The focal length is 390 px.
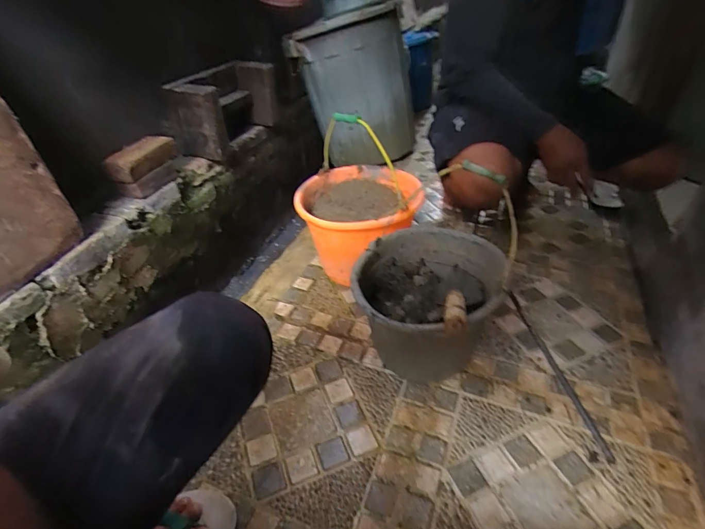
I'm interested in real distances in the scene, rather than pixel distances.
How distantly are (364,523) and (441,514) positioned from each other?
0.114 m

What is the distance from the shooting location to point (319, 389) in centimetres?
74.4

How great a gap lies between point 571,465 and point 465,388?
19.7 cm

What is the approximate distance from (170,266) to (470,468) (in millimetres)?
863

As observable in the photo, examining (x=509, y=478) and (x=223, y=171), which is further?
(x=223, y=171)

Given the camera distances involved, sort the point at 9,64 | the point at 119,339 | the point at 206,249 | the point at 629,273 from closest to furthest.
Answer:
the point at 119,339
the point at 9,64
the point at 629,273
the point at 206,249

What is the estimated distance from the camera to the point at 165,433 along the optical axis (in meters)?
0.330

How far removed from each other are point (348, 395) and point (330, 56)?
3.422ft

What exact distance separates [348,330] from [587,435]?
0.474 meters

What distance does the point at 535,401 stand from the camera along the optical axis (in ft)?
2.335

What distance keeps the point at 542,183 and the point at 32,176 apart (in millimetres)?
1460

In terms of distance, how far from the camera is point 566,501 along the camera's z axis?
1.906 ft

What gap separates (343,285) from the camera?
970 millimetres

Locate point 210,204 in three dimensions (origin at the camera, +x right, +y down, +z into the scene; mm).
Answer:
(-423, -177, 1164)

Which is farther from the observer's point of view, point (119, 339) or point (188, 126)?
point (188, 126)

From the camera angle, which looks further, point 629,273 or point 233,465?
point 629,273

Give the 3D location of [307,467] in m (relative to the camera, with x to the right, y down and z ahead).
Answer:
(-0.072, 0.326, 0.631)

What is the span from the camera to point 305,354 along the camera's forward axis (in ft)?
2.677

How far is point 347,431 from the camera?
674 mm

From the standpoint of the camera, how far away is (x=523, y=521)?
0.561 m

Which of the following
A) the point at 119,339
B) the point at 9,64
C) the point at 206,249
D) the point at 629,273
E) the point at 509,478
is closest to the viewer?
the point at 119,339

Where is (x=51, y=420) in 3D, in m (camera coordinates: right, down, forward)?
(-0.252, 0.131, 0.329)

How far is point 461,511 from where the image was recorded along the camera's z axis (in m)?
0.575
